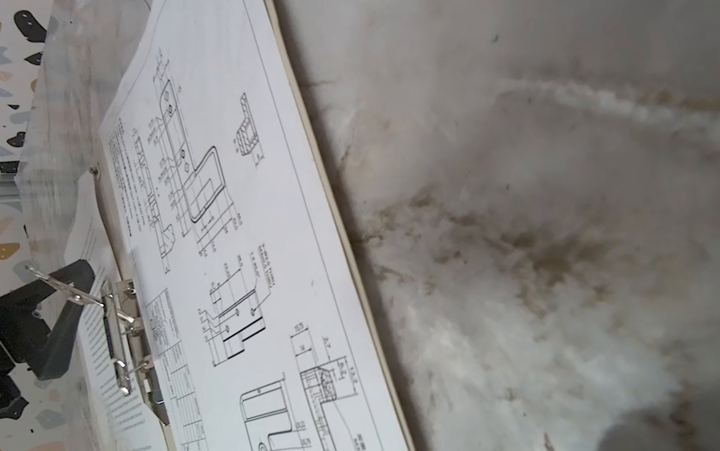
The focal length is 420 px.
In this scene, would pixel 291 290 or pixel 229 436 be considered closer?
pixel 291 290

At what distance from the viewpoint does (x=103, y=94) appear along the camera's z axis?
34.1 centimetres

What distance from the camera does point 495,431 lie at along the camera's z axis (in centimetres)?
10.5

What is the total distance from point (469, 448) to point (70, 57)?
0.44 metres

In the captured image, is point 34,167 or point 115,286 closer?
point 115,286

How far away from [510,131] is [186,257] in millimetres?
204

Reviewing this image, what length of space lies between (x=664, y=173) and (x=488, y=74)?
0.146 feet

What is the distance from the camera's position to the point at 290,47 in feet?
0.52

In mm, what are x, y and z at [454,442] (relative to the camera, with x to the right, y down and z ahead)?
(28, 58, 116)

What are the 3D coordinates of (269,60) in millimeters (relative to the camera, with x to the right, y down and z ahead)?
(-32, -58, 168)

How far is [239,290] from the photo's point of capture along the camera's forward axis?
0.20 meters

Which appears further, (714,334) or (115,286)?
(115,286)

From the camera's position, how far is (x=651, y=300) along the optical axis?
7.5 centimetres

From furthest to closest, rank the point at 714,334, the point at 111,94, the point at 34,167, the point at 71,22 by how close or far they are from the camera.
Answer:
the point at 34,167 > the point at 71,22 > the point at 111,94 > the point at 714,334

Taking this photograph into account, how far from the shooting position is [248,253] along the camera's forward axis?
0.19 m

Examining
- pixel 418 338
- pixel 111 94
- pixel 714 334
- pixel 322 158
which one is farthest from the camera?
pixel 111 94

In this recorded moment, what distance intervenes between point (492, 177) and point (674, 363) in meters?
0.05

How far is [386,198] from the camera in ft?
0.42

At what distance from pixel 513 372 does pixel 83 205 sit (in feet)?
1.37

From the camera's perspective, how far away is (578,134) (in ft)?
0.27

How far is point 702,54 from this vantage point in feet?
0.22

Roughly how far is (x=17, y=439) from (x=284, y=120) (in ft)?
2.60

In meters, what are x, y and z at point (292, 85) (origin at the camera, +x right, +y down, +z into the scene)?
(-0.023, -0.047, 0.158)
